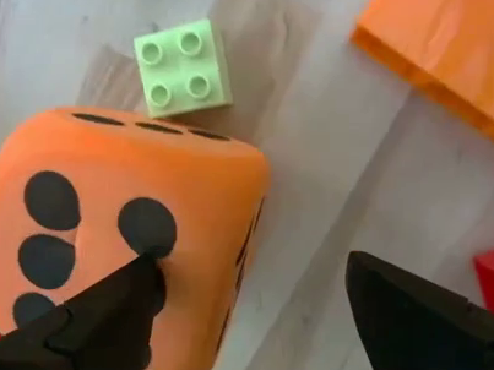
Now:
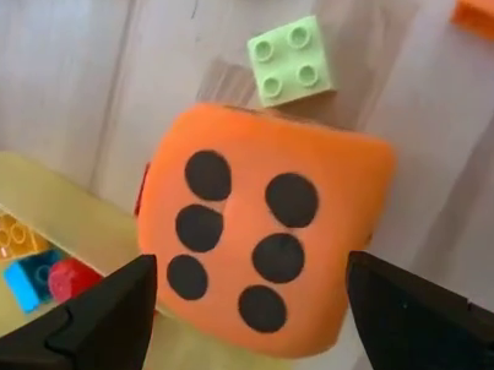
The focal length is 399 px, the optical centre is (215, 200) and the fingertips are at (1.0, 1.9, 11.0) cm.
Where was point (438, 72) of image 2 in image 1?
[334, 91]
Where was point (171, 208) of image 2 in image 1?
[11, 239]
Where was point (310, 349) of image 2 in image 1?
out of view
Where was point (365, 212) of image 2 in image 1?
[230, 240]
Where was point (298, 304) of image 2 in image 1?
[165, 339]
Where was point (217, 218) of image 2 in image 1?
[68, 249]
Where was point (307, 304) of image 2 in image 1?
[174, 339]
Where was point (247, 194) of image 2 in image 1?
[98, 221]
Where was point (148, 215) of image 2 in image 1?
out of view
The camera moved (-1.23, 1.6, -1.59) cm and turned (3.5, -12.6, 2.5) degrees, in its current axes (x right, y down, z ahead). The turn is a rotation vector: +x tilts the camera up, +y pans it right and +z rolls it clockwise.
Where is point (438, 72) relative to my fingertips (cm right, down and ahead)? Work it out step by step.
Match in image 1: (334, 91)
Lens distortion: small
With the camera's turn undone = (334, 91) rotated by (-3.5, 12.6, -2.5) degrees = (430, 100)
Parallax in y = 100 - 72 = 28 px
Pixels from centre = 100 - 200 = -100 px
Depth = (focal length * move down - pixels from centre * move ahead) / parallax = (399 * 1.6 - (-100) * (-1.59)) / 28 = (638.4 - 159) / 28 = 479.4 / 28 = 17.1 cm
Right of the camera = (x - centre x) * depth / focal length = (438 - 215) * 17.1 / 399 = 9.6 cm
Down from the camera = (y - centre y) * depth / focal length = (72 - 200) * 17.1 / 399 = -5.5 cm
From the fingertips = (right, down, depth) - fingertips = (9.6, -5.5, 17.1) - (1.0, 1.9, 11.0) = (8.6, -7.4, 6.1) cm
Would closing now pinch that exact spot? no
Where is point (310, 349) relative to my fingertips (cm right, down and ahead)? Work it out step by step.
Match in image 1: out of view, so can't triangulate
Estimated depth ~ 12.9 cm
Right of the camera = (x - centre x) * depth / focal length = (310 - 215) * 12.9 / 399 = 3.1 cm
Down from the camera = (y - centre y) * depth / focal length = (349 - 200) * 12.9 / 399 = 4.8 cm
From the fingertips = (right, down, depth) - fingertips = (3.1, 4.8, 12.9) - (1.0, 1.9, 11.0) = (2.1, 2.9, 1.9) cm
Would closing now pinch that exact spot? no
